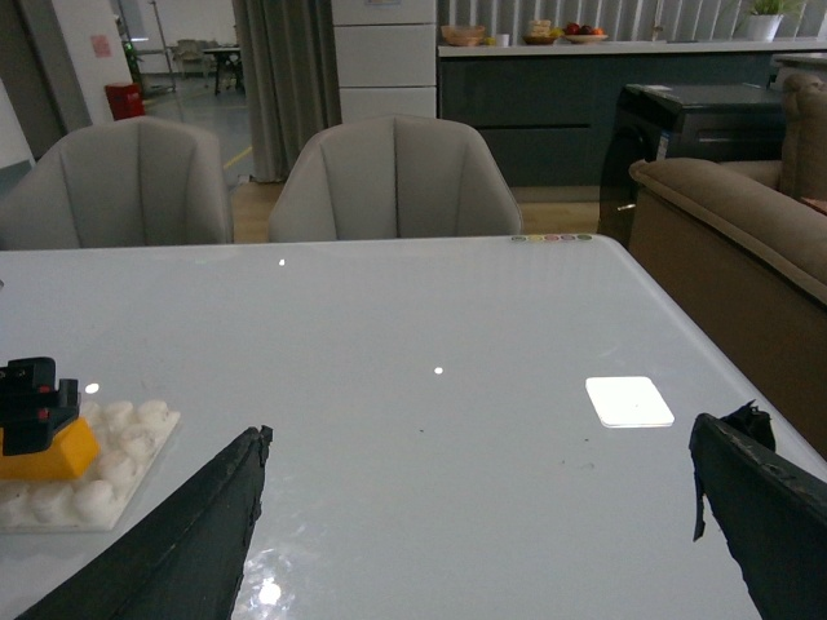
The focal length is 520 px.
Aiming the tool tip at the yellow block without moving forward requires 10.5 inches to the left and 8.4 inches down.
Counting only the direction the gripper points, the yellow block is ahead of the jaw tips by 8.1 inches.
